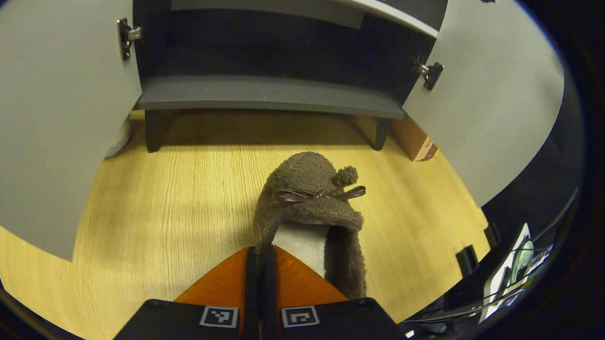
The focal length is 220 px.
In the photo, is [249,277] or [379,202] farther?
[379,202]

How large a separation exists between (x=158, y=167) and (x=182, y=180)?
61 mm

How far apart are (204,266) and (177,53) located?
500mm

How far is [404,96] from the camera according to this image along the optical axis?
0.419m

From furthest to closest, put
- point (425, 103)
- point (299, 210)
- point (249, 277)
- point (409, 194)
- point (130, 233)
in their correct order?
1. point (409, 194)
2. point (425, 103)
3. point (130, 233)
4. point (299, 210)
5. point (249, 277)

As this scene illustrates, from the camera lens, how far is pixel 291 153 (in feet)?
1.398

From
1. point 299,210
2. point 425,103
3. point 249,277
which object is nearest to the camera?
point 249,277

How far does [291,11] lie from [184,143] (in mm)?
448

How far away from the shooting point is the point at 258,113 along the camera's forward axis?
0.485 metres

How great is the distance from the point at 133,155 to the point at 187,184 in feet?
0.477

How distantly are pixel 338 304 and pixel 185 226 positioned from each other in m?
0.282

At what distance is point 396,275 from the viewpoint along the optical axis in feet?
1.006

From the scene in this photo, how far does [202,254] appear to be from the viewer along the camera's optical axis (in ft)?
0.848

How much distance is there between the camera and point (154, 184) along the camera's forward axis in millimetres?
303

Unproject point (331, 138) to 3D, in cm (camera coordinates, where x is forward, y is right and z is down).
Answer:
(48.6, 6.8, -8.1)

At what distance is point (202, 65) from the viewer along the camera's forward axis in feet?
1.116

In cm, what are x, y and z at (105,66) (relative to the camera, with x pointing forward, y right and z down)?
(12.7, -20.2, -12.5)

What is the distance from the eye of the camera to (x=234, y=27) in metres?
0.391

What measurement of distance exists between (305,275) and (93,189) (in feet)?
1.321

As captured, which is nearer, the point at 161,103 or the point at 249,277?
the point at 249,277

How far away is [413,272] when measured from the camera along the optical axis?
31.6 cm

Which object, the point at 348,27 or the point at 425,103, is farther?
the point at 348,27

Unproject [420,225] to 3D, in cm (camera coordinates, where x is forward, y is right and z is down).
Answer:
(38.8, 25.1, 13.2)
